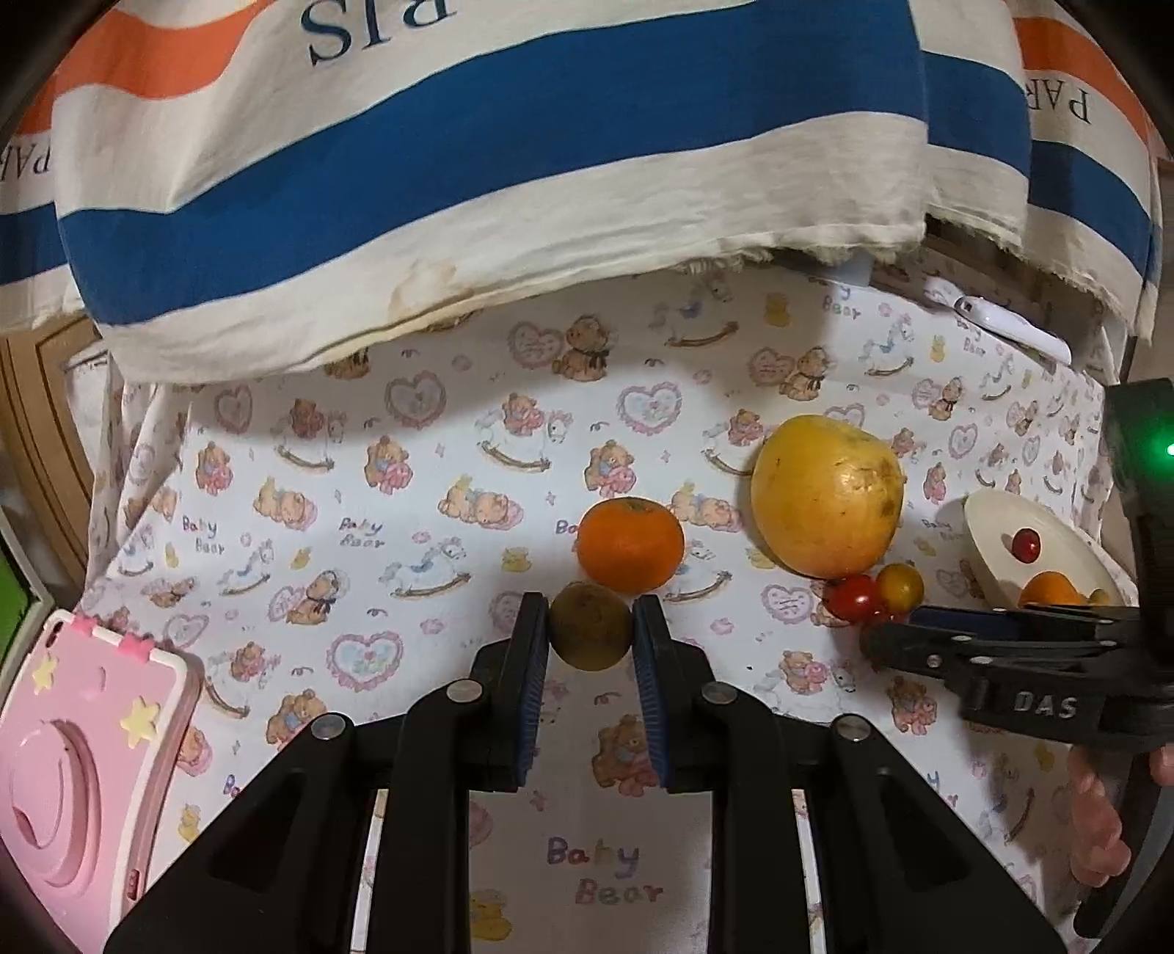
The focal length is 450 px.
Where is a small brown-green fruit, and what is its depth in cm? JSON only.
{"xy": [591, 626], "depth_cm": 11.2}
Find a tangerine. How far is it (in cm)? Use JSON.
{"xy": [629, 545], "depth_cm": 19.6}
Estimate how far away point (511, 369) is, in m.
0.234
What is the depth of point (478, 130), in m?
0.125
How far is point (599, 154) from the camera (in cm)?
13.1
